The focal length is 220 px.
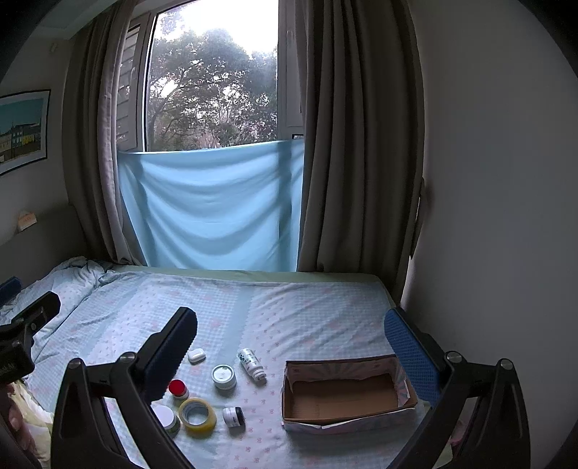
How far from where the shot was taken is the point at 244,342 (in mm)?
682

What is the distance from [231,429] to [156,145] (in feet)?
4.75

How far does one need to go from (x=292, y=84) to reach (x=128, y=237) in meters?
1.32

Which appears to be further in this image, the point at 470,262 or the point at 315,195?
the point at 315,195

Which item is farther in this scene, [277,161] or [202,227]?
[202,227]

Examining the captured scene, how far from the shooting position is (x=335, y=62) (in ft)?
2.22

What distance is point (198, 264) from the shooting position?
132.1 centimetres

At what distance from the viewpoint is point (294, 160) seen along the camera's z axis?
3.545 feet

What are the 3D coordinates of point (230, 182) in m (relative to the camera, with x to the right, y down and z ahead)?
(-0.310, -0.345, 1.127)

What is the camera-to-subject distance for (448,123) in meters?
0.57

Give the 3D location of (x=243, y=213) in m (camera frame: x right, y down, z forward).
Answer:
(-0.248, -0.181, 1.192)

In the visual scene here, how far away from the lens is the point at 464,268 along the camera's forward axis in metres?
0.57

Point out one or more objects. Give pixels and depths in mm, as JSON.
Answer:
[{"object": "tape roll", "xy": [197, 417], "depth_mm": 419}]

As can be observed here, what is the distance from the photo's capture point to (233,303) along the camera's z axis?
0.86 m

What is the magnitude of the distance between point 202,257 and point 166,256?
0.901 feet

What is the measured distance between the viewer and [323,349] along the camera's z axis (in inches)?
25.36

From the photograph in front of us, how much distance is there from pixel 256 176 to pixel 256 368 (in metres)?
0.91

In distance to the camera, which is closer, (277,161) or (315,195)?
(315,195)
